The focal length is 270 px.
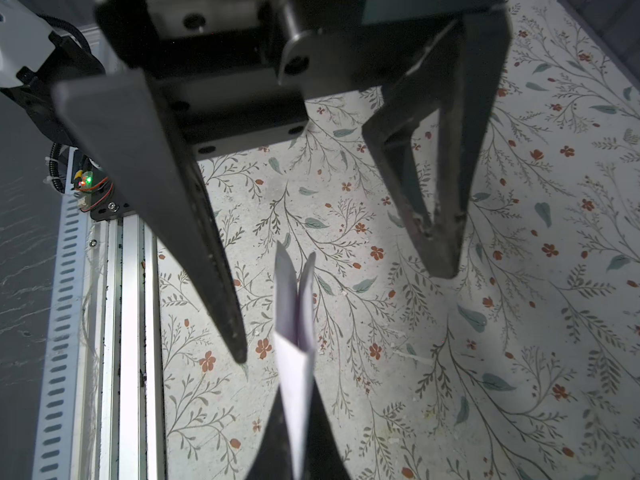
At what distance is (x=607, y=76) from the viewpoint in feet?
1.40

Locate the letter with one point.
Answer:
[294, 332]

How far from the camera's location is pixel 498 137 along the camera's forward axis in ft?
1.29

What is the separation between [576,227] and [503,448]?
25.2 centimetres

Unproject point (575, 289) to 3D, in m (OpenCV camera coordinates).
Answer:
(0.283, 0.051, 0.326)

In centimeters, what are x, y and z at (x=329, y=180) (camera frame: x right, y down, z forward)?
(1.1, -7.7, 36.9)

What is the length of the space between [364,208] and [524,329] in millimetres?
213

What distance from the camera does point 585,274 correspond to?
331 millimetres

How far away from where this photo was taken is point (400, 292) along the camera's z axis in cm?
32.2

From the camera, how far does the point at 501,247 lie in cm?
34.1

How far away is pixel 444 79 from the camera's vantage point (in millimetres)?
89

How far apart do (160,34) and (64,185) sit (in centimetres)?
44.5

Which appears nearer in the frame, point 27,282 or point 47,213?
point 27,282

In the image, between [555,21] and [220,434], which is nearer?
[220,434]

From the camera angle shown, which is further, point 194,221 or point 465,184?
point 465,184

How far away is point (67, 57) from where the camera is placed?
25.3 cm

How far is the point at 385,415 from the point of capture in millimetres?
282

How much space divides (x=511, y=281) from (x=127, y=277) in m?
0.46
